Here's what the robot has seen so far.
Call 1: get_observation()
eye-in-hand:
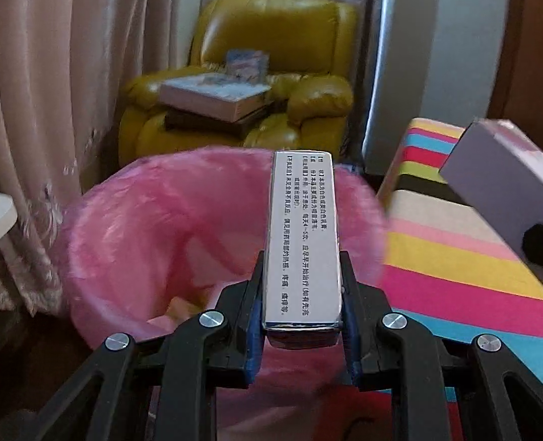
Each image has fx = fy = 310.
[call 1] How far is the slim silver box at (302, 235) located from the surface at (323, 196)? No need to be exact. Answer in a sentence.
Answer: The distance of the slim silver box at (302, 235) from the surface at (323, 196) is about 2 centimetres.
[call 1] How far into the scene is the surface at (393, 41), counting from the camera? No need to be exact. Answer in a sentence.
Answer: The surface at (393, 41) appears at a camera distance of 128 centimetres.
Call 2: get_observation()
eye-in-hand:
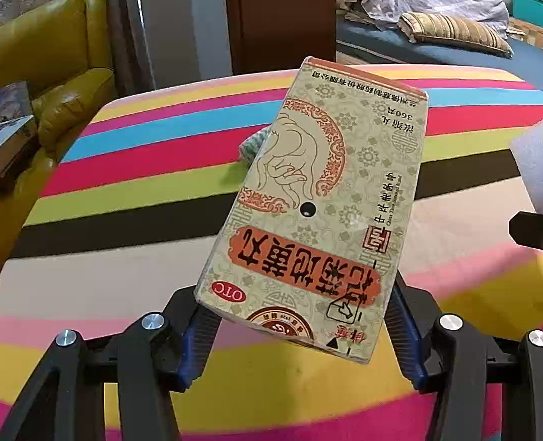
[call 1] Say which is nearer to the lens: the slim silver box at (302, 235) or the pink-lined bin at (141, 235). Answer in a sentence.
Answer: Between the slim silver box at (302, 235) and the pink-lined bin at (141, 235), the one closer to the camera is the slim silver box.
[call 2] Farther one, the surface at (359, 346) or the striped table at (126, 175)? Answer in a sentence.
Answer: Between the surface at (359, 346) and the striped table at (126, 175), the more distant from the lens is the striped table at (126, 175).
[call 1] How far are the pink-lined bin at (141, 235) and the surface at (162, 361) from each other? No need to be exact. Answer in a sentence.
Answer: Measured point to point, the pink-lined bin at (141, 235) and the surface at (162, 361) are 24 centimetres apart.
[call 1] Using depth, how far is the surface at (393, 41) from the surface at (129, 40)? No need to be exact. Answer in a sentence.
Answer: The surface at (393, 41) and the surface at (129, 40) are 127 centimetres apart.
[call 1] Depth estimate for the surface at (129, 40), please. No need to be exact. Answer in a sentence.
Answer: Measured from the camera, the surface at (129, 40) is 109 centimetres away.
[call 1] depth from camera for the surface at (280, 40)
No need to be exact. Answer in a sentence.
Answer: The estimated depth of the surface at (280, 40) from the camera is 131 centimetres.
